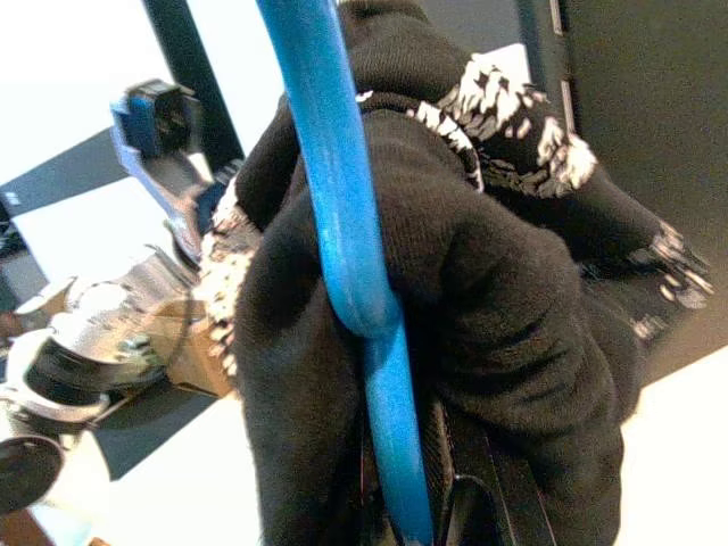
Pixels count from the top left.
What's the depth to pixel (403, 514) in inches? 2.7
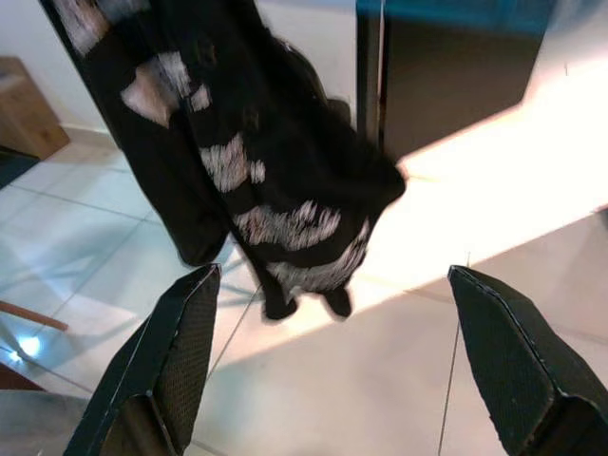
What's the depth to pixel (152, 336) in inches? 3.0
